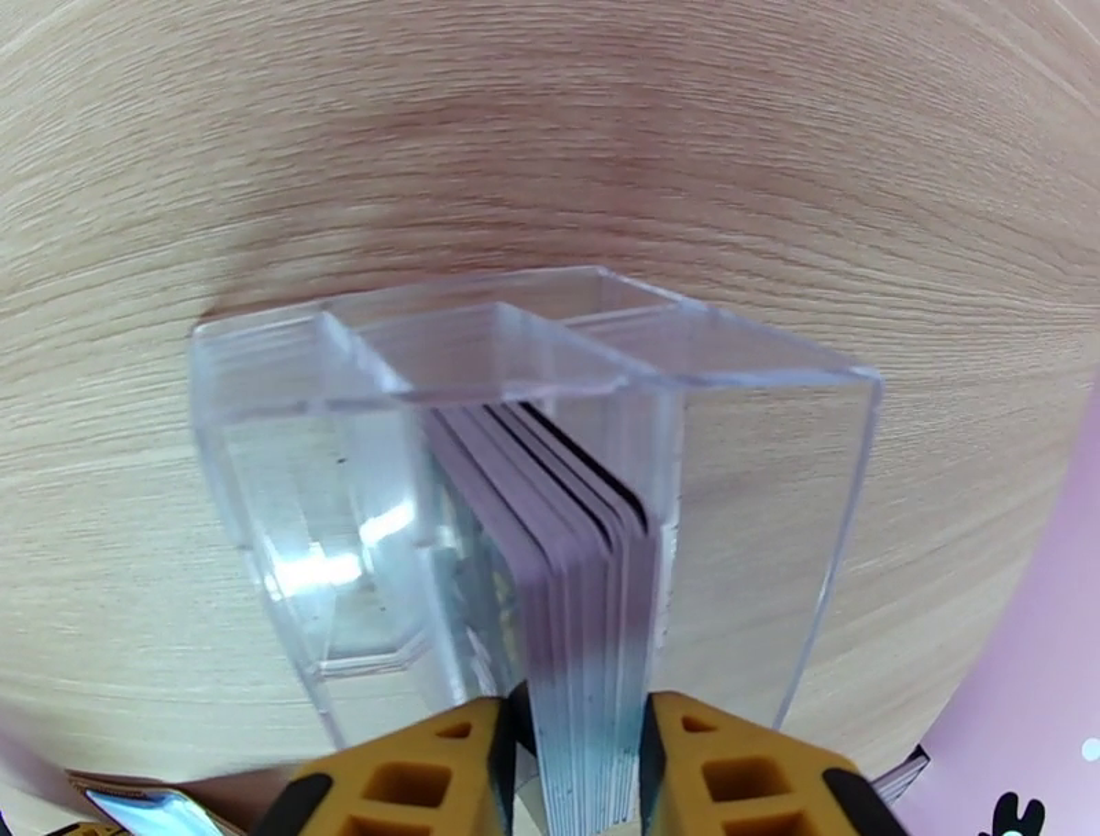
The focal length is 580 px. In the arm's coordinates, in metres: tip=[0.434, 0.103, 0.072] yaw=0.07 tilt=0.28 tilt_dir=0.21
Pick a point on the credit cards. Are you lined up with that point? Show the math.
Credit cards: pixel (564, 550)
Where the gripper would land: (581, 719)
Gap right in the image ≈ -0.004 m
Gap up in the image ≈ 0.041 m
Image right, in the arm's axes = (cos(yaw), sin(yaw)) = (cos(0.07), sin(0.07)) = (0.998, 0.070)
Image up, in the arm's axes = (-sin(yaw), cos(yaw)) = (-0.070, 0.998)
Move = gap right × image right + gap up × image up = -0.004 × (0.998, 0.070) + 0.041 × (-0.070, 0.998) = (-0.007, 0.041) m
Target = tip + move = (0.434, 0.103) + (-0.007, 0.041) = (0.427, 0.144) m
Distance to move = √((-0.007)² + 0.041²) = 0.042 m
Lined up (within 0.02 m)? 0.042 ≥ 0.02, so no
